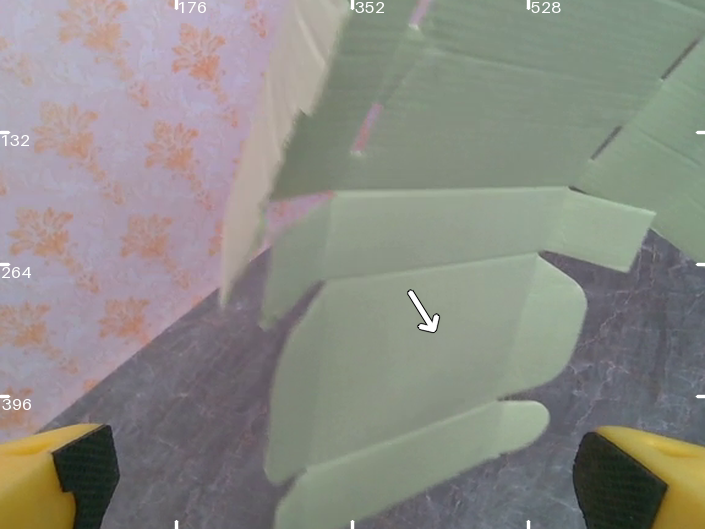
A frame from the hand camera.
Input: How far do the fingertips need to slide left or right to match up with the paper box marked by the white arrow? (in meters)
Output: For the fingers to line up with the paper box marked by the white arrow, the hand should shift 0.04 metres to the right.
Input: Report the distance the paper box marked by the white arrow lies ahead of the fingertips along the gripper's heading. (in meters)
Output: Counting only the direction the gripper points, the paper box marked by the white arrow is ahead of the jaw tips by 0.14 metres.
